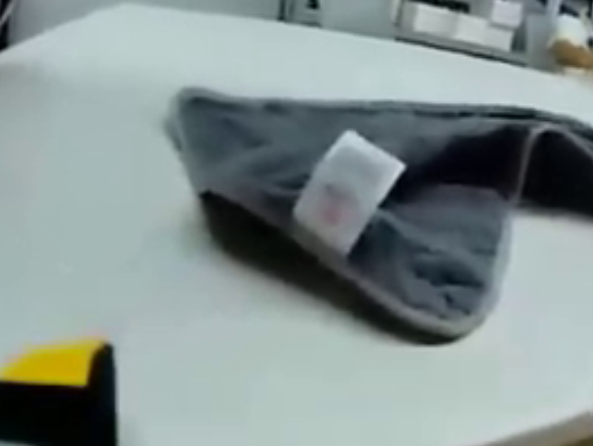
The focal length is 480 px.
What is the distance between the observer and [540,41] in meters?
1.640

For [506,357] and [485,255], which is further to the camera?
[485,255]

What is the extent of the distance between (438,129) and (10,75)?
0.438 metres

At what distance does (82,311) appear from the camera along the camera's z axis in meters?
0.178

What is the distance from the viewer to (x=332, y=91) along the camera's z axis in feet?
1.885

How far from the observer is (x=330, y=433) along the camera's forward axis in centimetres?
14.9

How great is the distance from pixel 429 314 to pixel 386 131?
161mm

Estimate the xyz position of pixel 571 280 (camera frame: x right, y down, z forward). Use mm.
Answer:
(159, 40, 245)

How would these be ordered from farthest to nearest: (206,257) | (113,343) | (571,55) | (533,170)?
(571,55) > (533,170) > (206,257) > (113,343)

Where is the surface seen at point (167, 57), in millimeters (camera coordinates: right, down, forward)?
(-184, -219, 611)

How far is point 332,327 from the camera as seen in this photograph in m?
0.198

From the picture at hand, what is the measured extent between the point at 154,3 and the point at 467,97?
240.7cm

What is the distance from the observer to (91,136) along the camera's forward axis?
331 millimetres

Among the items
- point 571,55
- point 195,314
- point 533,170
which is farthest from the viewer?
point 571,55

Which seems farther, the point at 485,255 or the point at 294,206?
the point at 485,255

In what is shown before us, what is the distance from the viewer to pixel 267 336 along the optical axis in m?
0.188

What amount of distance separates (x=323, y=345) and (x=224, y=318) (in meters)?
0.041

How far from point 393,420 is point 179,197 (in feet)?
0.588

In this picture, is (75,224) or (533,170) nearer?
(75,224)

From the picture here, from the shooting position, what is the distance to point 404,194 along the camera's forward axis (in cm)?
30.2

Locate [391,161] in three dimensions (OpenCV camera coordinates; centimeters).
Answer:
(4.0, -2.6, 19.9)

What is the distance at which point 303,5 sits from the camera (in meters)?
2.189

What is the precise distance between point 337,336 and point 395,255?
0.143 ft
